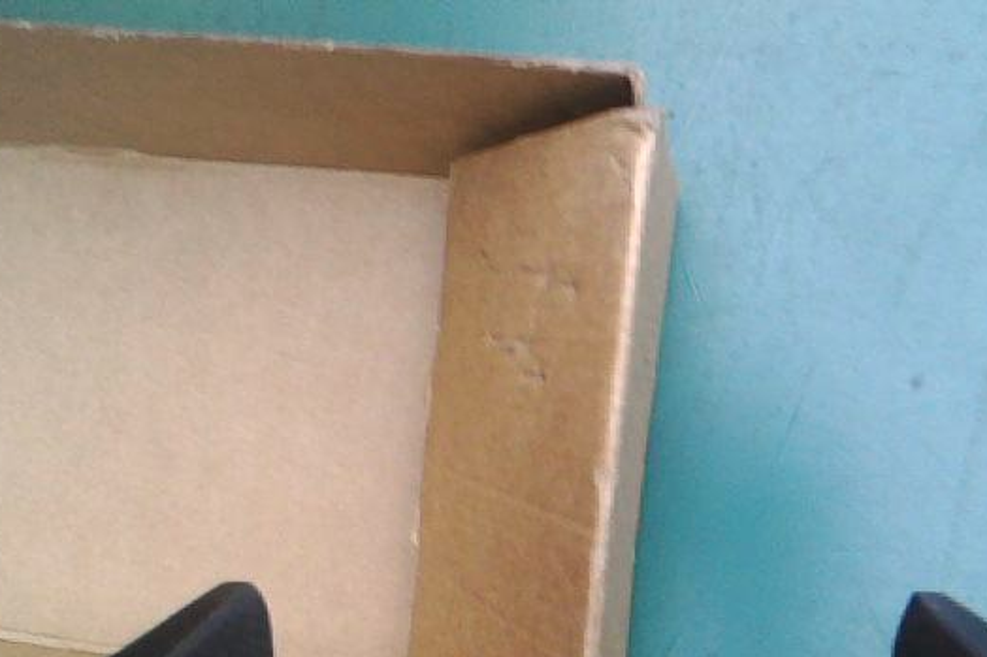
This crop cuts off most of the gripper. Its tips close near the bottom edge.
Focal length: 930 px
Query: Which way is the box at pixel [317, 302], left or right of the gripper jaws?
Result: left
